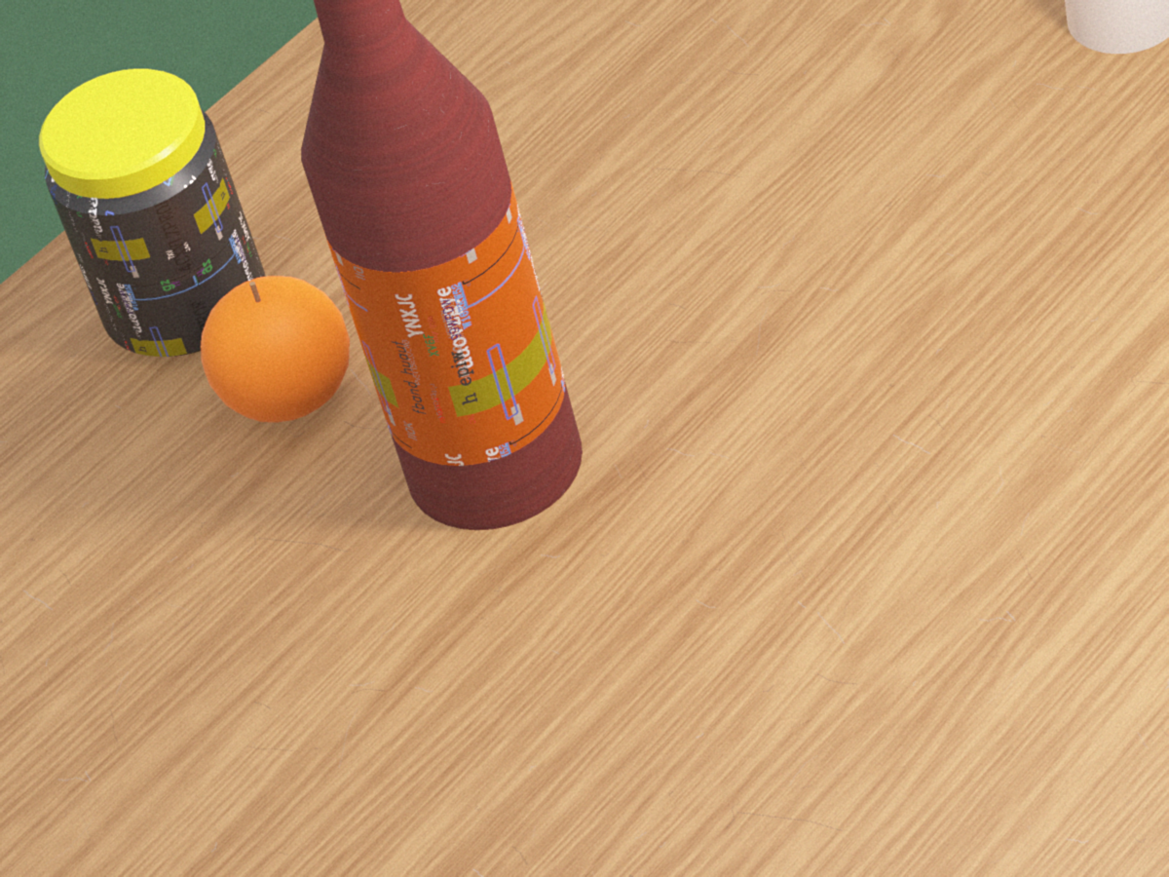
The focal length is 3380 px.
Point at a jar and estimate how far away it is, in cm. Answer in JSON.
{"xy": [147, 208], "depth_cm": 144.8}
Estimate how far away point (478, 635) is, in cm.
136.9
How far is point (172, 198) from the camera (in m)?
1.451
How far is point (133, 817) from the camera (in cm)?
133.7
